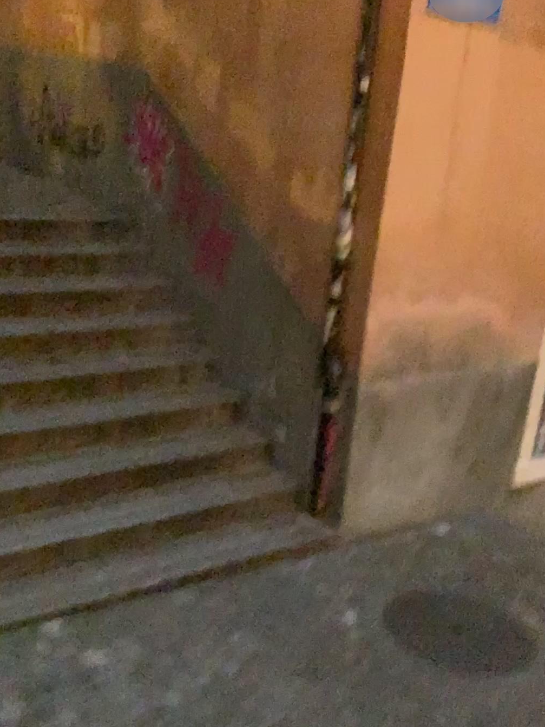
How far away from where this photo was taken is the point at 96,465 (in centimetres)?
450

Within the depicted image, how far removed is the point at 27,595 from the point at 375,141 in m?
2.67

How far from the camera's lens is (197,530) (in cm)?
451

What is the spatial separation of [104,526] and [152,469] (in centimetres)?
60

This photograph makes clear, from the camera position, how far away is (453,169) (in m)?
4.60

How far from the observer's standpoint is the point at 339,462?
4820 mm

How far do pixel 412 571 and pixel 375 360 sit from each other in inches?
44.5

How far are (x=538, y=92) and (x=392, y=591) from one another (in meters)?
2.86

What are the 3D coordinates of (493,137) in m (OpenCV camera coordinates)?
(1.18, -1.21, 4.76)

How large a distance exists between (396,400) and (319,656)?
5.33 feet

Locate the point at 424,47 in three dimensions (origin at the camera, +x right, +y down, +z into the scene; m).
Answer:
(0.72, -1.49, 4.23)

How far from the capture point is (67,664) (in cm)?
349

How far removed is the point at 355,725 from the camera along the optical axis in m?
3.31

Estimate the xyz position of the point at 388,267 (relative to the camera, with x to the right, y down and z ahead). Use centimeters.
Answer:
(59, -49, 451)

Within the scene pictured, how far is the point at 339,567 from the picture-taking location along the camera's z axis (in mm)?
4519

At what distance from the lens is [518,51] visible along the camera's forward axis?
4.72 metres

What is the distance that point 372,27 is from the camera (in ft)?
13.8
